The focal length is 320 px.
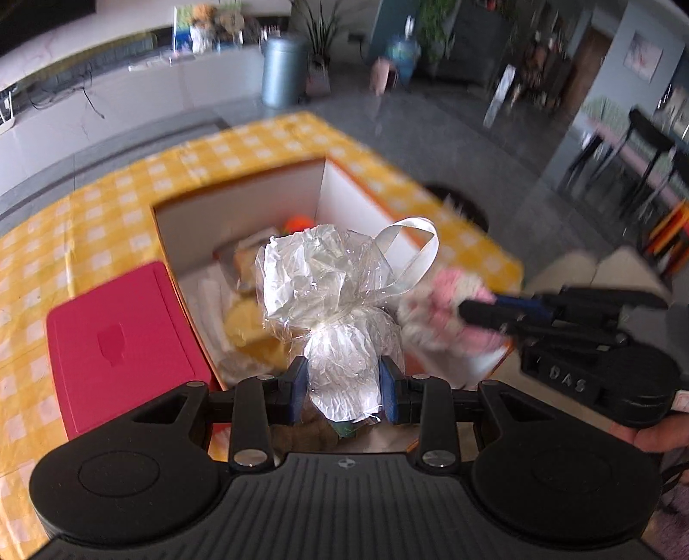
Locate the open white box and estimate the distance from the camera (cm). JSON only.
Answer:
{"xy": [345, 189], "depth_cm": 35.2}

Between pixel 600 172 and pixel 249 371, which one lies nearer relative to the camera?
pixel 249 371

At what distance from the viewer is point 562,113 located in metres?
3.73

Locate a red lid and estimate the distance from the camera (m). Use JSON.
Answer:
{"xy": [120, 341], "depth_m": 0.156}

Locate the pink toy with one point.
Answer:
[443, 301]

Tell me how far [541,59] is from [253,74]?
421.2 centimetres

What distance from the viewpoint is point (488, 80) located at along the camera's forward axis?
104.46 inches

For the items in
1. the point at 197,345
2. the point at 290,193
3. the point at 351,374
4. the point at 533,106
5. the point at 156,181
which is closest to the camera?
the point at 351,374

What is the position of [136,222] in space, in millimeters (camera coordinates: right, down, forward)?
(-278, -88, 353)

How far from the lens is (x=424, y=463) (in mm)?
58

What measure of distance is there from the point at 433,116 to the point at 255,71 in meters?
1.16

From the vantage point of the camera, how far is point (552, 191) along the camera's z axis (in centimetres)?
162.2

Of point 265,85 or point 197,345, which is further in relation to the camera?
point 265,85

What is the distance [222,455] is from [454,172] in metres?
1.50

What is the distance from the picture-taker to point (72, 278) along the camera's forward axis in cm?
28.4

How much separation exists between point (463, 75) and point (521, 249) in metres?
2.22

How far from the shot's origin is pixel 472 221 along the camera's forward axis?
0.86 meters

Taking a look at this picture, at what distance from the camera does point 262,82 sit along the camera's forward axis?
4.721 ft

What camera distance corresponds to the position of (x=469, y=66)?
91.79 inches

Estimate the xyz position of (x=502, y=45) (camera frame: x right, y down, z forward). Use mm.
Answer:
(1601, -2496, 2297)
